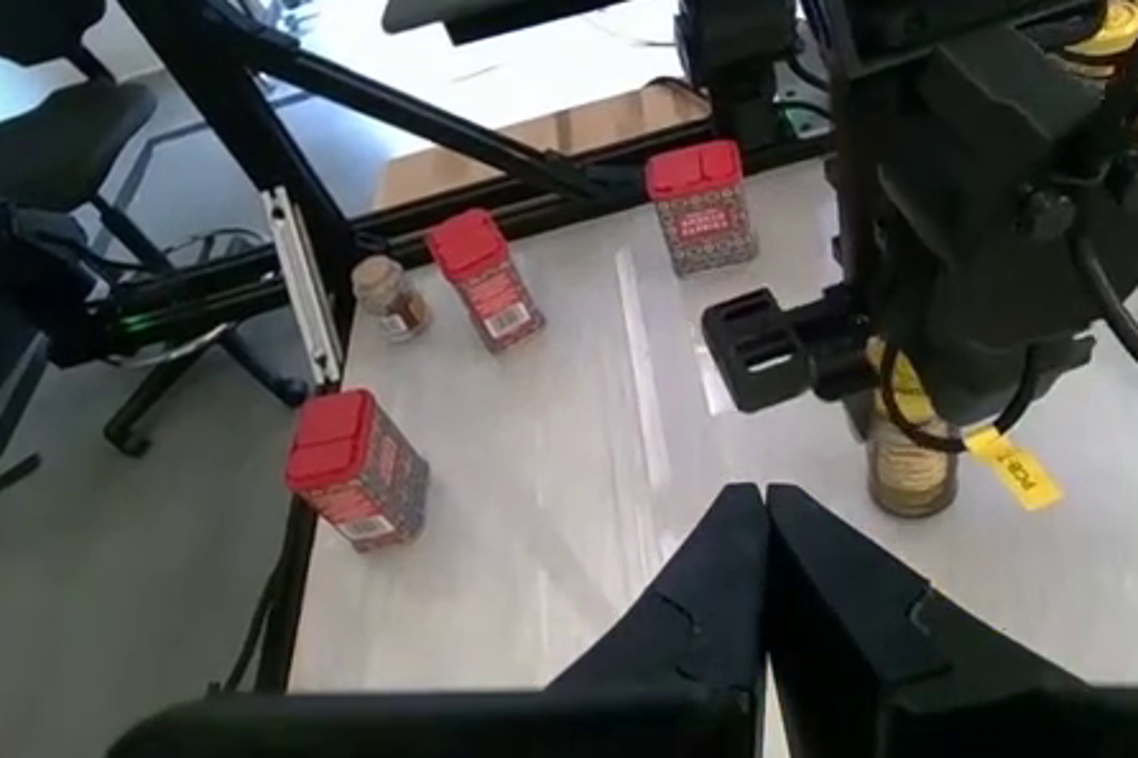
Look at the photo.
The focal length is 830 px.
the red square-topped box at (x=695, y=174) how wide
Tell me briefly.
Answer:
About 6.1 cm.
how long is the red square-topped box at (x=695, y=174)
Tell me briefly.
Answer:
8.6 cm, roughly.
